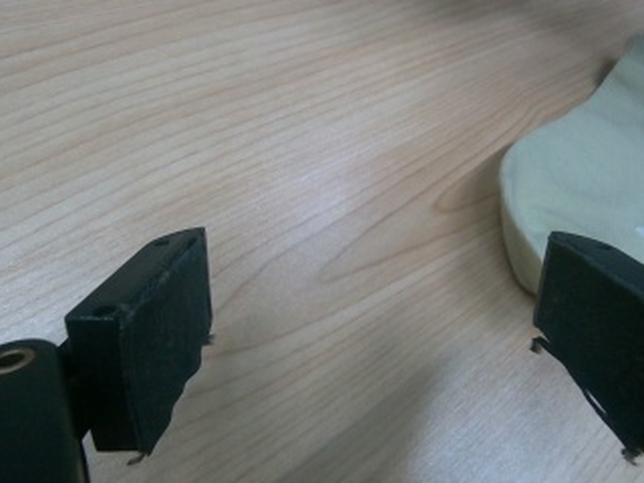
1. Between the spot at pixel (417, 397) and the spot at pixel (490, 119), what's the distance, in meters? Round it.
About 0.12 m, straight-line.
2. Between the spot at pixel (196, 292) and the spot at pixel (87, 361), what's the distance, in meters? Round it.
About 0.03 m, straight-line.
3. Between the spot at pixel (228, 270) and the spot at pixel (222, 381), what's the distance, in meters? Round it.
About 0.03 m, straight-line.
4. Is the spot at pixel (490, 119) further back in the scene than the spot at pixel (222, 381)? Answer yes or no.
Yes.
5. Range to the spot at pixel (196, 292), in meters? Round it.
0.09 m.
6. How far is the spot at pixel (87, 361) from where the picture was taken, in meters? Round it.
Somewhere near 0.06 m.
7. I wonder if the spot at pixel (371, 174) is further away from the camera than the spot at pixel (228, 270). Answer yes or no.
Yes.
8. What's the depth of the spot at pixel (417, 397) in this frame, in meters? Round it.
Depth: 0.11 m.
